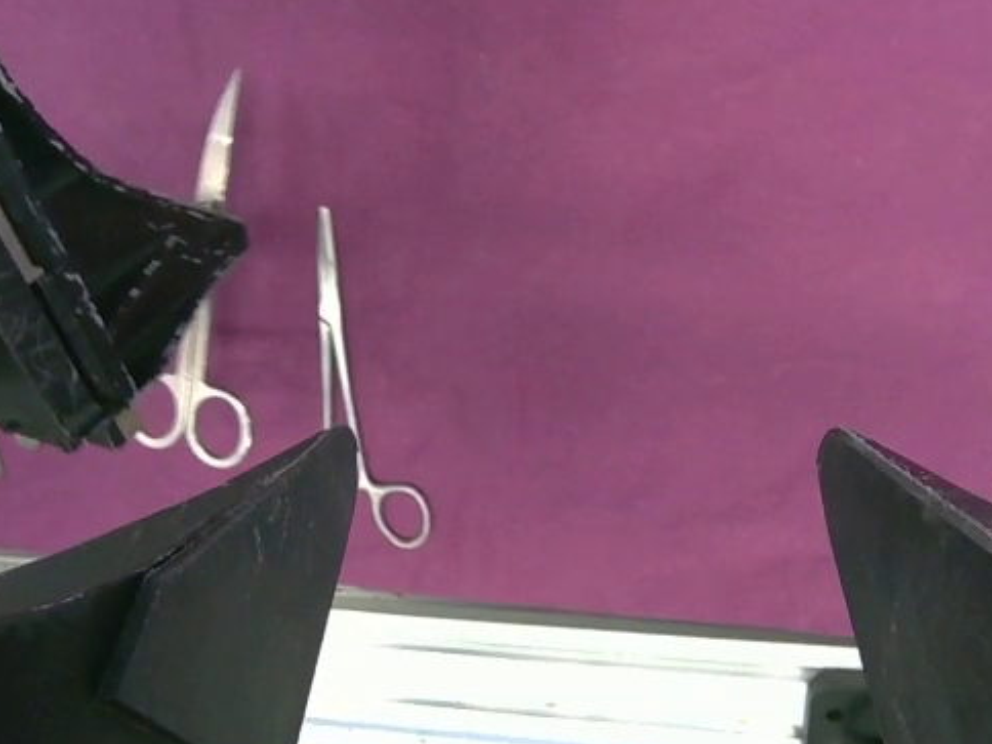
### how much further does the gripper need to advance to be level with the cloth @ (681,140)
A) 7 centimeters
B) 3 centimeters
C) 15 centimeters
C

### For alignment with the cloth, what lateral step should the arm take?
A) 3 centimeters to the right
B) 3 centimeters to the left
A

